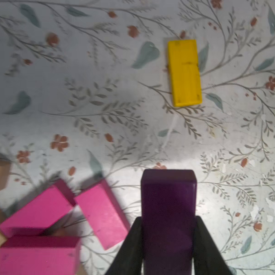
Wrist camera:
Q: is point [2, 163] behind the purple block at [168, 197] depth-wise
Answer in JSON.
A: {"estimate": true}
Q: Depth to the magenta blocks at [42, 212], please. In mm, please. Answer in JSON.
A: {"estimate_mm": 162}
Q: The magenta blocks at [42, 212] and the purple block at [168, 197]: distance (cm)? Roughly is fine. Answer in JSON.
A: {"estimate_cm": 14}
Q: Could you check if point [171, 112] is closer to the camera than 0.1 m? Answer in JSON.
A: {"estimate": false}
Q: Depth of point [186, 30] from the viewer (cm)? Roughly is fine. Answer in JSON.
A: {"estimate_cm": 16}
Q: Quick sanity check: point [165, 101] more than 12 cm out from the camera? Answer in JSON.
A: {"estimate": true}
